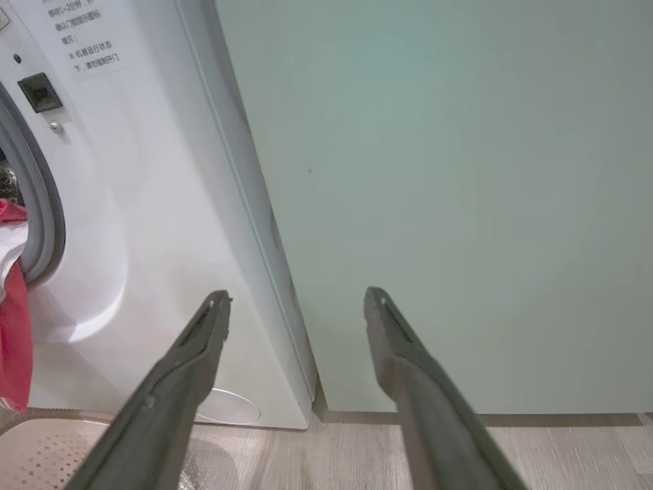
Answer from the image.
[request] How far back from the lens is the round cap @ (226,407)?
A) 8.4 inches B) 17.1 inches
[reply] B) 17.1 inches
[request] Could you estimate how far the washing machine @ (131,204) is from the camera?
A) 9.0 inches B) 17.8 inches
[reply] A) 9.0 inches
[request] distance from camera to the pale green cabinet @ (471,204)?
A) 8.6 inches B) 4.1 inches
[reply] A) 8.6 inches
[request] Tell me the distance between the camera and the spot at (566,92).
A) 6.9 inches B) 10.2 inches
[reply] A) 6.9 inches
